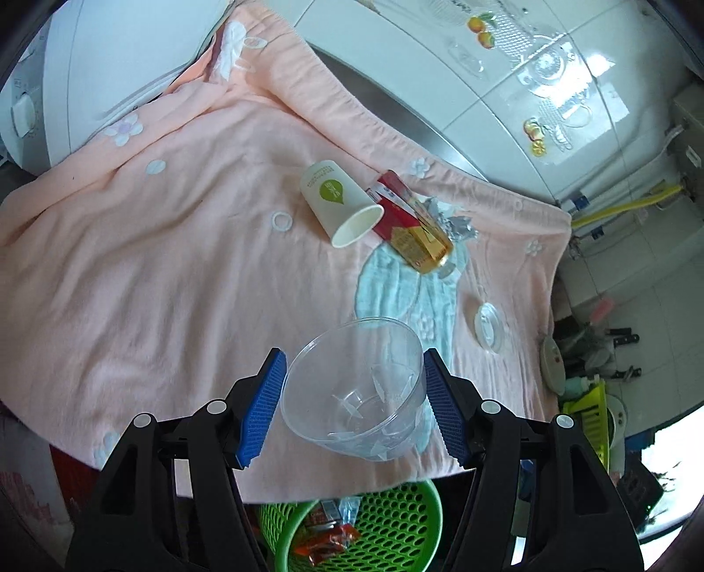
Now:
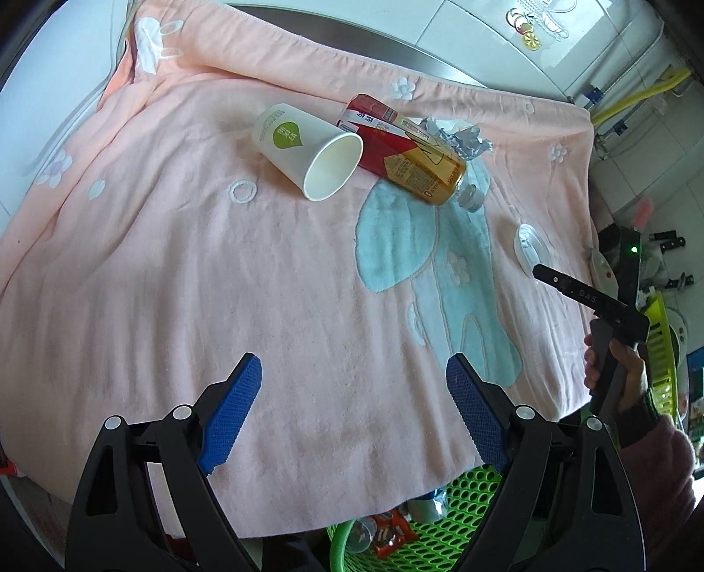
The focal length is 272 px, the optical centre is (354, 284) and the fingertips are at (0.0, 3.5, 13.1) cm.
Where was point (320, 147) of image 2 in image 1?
[356, 210]
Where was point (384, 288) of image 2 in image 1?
[370, 327]
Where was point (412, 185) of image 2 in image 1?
[407, 254]
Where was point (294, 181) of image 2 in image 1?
[324, 227]
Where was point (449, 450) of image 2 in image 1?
[399, 460]
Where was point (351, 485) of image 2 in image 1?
[324, 470]
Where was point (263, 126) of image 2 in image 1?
[313, 175]
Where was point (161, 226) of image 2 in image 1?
[214, 227]
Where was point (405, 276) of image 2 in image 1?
[385, 322]
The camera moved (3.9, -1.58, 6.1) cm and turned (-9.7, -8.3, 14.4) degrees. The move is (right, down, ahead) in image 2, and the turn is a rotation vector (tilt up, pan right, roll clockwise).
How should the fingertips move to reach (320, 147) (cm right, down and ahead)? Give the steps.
Match in image 1: (356, 210)
Lens distortion: significant, but it mostly cancels in the depth
With the camera's turn undone = (356, 210) rotated by (9.7, 8.3, -14.4) degrees = (371, 154)
Parallax in x = 371 − 320 = 51 px
Pixels from centre = 371 − 354 = 17 px
Depth = (focal length × move right − pixels from centre × move ahead) / parallax = (272 × 3.9 − 17 × 6.1) / 51 = (1060.8 − 103.7) / 51 = 957.1 / 51 = 18.8 cm
Right of the camera ≈ -2.6 cm
Down from the camera ≈ -10.5 cm
Offset = (right, down, depth) − fingertips = (-2.6, -10.5, 18.8) − (0.0, 3.5, 13.1) = (-2.6, -14.0, 5.7) cm
Would closing now pinch that exact spot? no
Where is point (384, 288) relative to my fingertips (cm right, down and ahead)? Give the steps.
Match in image 1: (370, 327)
Lens distortion: small
With the camera's turn undone = (370, 327) rotated by (9.7, 8.3, -14.4) degrees = (414, 271)
Parallax in x = 414 − 384 = 30 px
Pixels from centre = 414 − 354 = 60 px
Depth = (focal length × move right − pixels from centre × move ahead) / parallax = (272 × 3.9 − 60 × 6.1) / 30 = (1060.8 − 366) / 30 = 694.8 / 30 = 23.2 cm
Right of the camera = (x − centre x) × depth / focal length = (384 − 354) × 23.2 / 272 = 2.6 cm
Down from the camera = (y − centre y) × depth / focal length = (288 − 284) × 23.2 / 272 = 0.3 cm
Offset = (right, down, depth) − fingertips = (2.6, 0.3, 23.2) − (0.0, 3.5, 13.1) = (2.6, -3.2, 10.1) cm
Would closing now pinch that exact spot? no
